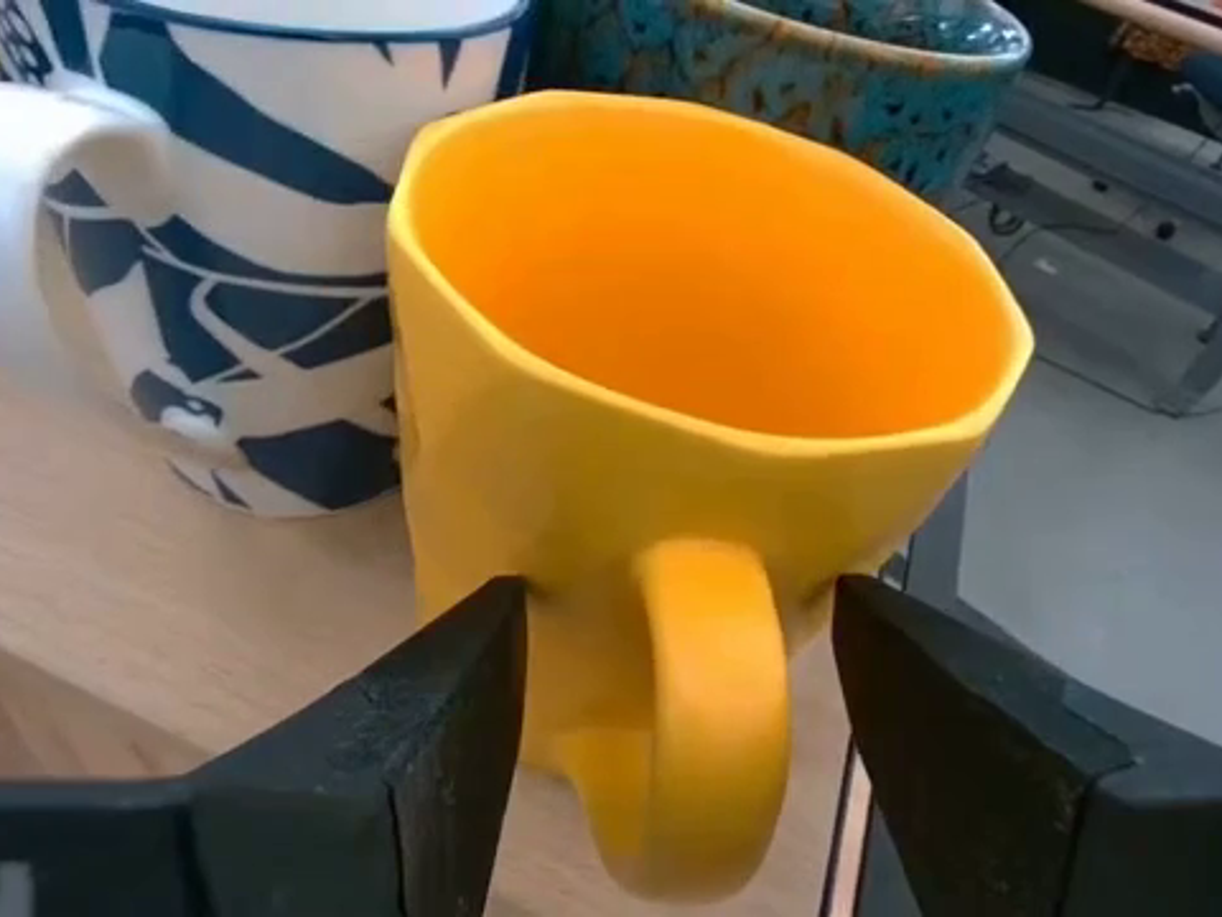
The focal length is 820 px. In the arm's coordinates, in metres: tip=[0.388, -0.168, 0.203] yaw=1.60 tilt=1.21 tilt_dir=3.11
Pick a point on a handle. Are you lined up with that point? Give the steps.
Handle: pixel (3, 136)
Where the gripper would land if it went straight down: (607, 818)
Error right in the picture ≈ -0.091 m
Error up in the picture ≈ 0.028 m
Picture right, in the arm's axes = (cos(yaw), sin(yaw)) = (cos(1.60), sin(1.60)) = (-0.029, 1.000)
Picture up, in the arm's axes = (-sin(yaw), cos(yaw)) = (-1.000, -0.029)
Move = error right × picture right + error up × picture up = -0.091 × (-0.029, 1.000) + 0.028 × (-1.000, -0.029) = (-0.025, -0.092) m
New position = tip + move = (0.388, -0.168) + (-0.025, -0.092) = (0.363, -0.260) m
Distance to move = √((-0.025)² + (-0.092)²) = 0.095 m
Lined up (within 0.02 m)? 0.095 ≥ 0.02, so no
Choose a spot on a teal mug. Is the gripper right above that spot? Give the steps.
Teal mug: pixel (882, 75)
Where the gripper would land if it went straight down: (607, 818)
Error right in the picture ≈ 0.024 m
Error up in the picture ≈ 0.071 m
Picture right, in the arm's axes = (cos(yaw), sin(yaw)) = (cos(1.60), sin(1.60)) = (-0.029, 1.000)
Picture up, in the arm's axes = (-sin(yaw), cos(yaw)) = (-1.000, -0.029)
Move = error right × picture right + error up × picture up = 0.024 × (-0.029, 1.000) + 0.071 × (-1.000, -0.029) = (-0.072, 0.022) m
New position = tip + move = (0.388, -0.168) + (-0.072, 0.022) = (0.316, -0.146) m
Distance to move = √((-0.072)² + 0.022²) = 0.075 m
Lined up (within 0.02 m)? 0.075 ≥ 0.02, so no
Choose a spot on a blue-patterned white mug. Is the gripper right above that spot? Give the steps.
Blue-patterned white mug: pixel (197, 128)
Where the gripper would land if it went straight down: (607, 818)
Error right in the picture ≈ -0.074 m
Error up in the picture ≈ 0.042 m
Picture right, in the arm's axes = (cos(yaw), sin(yaw)) = (cos(1.60), sin(1.60)) = (-0.029, 1.000)
Picture up, in the arm's axes = (-sin(yaw), cos(yaw)) = (-1.000, -0.029)
Move = error right × picture right + error up × picture up = -0.074 × (-0.029, 1.000) + 0.042 × (-1.000, -0.029) = (-0.040, -0.075) m
New position = tip + move = (0.388, -0.168) + (-0.040, -0.075) = (0.348, -0.243) m
Distance to move = √((-0.040)² + (-0.075)²) = 0.085 m
Lined up (within 0.02 m)? 0.085 ≥ 0.02, so no
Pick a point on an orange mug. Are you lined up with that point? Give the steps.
Orange mug: pixel (711, 345)
Where the gripper would land if it went straight down: (607, 818)
Error right in the picture ≈ 0.007 m
Error up in the picture ≈ 0.056 m
Picture right, in the arm's axes = (cos(yaw), sin(yaw)) = (cos(1.60), sin(1.60)) = (-0.029, 1.000)
Picture up, in the arm's axes = (-sin(yaw), cos(yaw)) = (-1.000, -0.029)
Move = error right × picture right + error up × picture up = 0.007 × (-0.029, 1.000) + 0.056 × (-1.000, -0.029) = (-0.056, 0.005) m
New position = tip + move = (0.388, -0.168) + (-0.056, 0.005) = (0.332, -0.163) m
Distance to move = √((-0.056)² + 0.005²) = 0.056 m
Lined up (within 0.02 m)? 0.056 ≥ 0.02, so no
